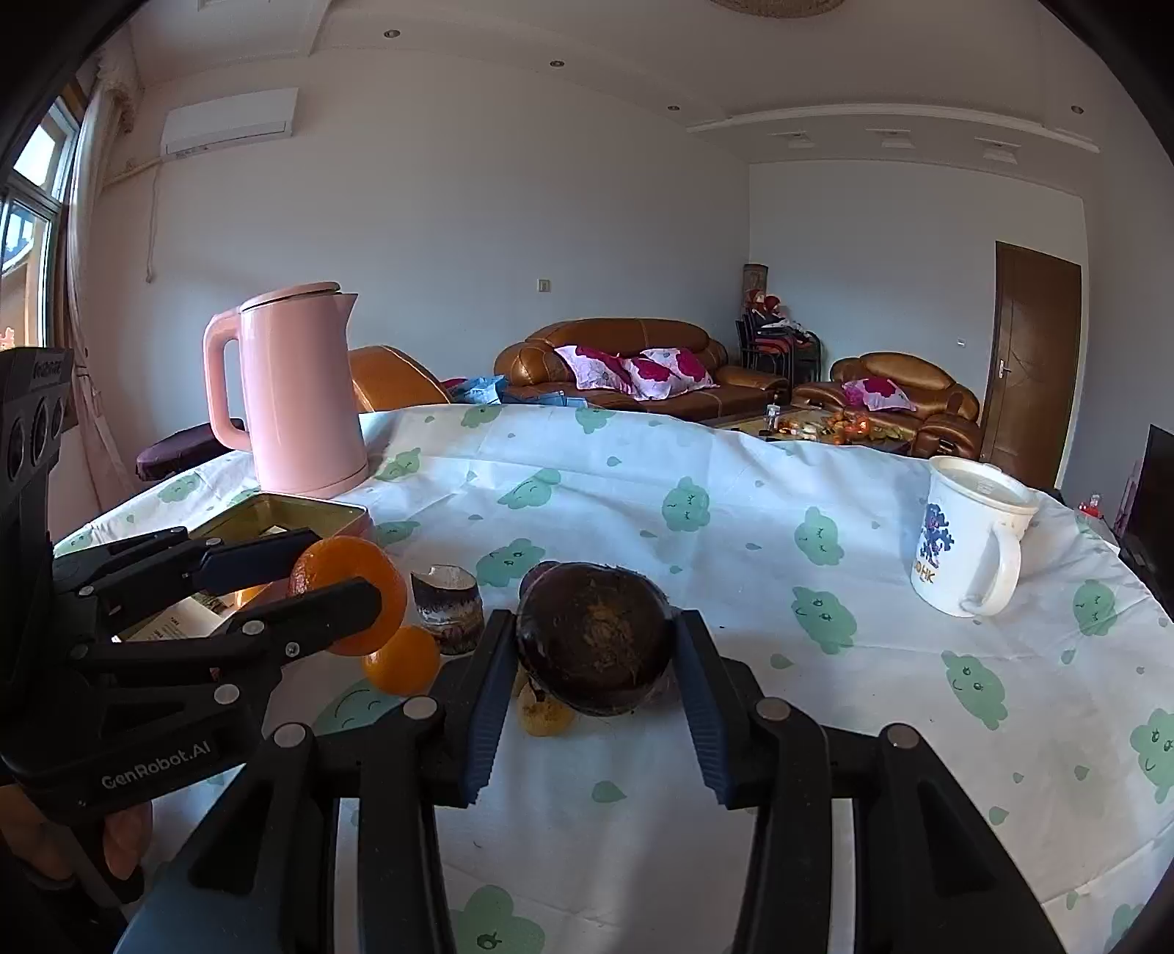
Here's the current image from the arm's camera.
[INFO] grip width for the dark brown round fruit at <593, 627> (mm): 40
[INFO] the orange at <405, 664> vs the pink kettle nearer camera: orange
